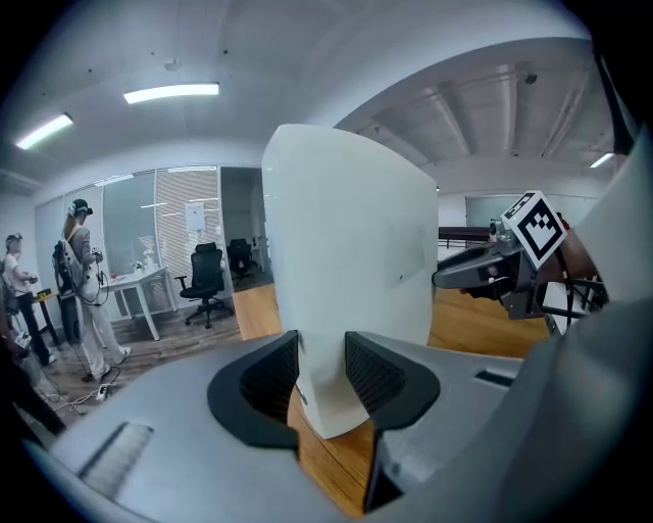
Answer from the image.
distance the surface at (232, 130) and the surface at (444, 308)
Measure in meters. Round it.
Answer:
3.7 m.
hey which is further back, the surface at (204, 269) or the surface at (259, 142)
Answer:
The surface at (259, 142).
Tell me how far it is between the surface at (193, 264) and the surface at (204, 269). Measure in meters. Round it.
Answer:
0.2 m.
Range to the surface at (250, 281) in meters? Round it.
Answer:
3.4 m.
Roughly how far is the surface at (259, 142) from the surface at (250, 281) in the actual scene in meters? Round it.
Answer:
3.0 m.
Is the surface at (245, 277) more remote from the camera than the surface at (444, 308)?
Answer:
Yes.
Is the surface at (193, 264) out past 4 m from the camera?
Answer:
No.
